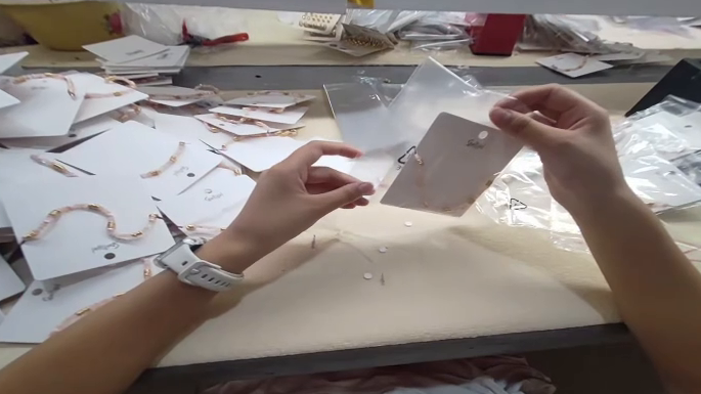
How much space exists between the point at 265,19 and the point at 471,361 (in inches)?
37.28

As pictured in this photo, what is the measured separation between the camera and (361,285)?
9.96 inches

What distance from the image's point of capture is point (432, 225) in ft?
1.013

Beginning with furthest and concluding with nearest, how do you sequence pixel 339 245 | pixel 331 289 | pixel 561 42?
pixel 561 42
pixel 339 245
pixel 331 289

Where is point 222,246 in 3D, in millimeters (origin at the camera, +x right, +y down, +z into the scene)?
(-81, 44, 209)

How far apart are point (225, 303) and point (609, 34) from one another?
1041 mm

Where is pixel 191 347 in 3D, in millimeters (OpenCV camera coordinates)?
(-111, 141, 217)

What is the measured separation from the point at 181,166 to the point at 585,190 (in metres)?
0.347

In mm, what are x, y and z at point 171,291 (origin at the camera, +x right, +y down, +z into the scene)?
(-109, 77, 196)

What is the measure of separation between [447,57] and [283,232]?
0.642 meters

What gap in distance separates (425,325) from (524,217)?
0.588 ft

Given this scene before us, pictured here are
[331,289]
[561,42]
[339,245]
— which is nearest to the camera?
[331,289]

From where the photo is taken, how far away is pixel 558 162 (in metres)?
0.214

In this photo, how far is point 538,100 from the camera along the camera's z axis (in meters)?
0.229

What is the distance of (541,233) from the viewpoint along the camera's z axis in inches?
11.64

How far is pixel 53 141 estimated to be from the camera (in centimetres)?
32.5

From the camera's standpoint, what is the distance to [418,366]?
353 mm

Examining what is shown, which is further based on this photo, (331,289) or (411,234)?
(411,234)

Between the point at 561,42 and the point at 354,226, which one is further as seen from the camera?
the point at 561,42

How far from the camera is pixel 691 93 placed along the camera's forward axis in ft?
1.272

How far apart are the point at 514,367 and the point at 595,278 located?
7.78 inches

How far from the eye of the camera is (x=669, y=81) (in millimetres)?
419
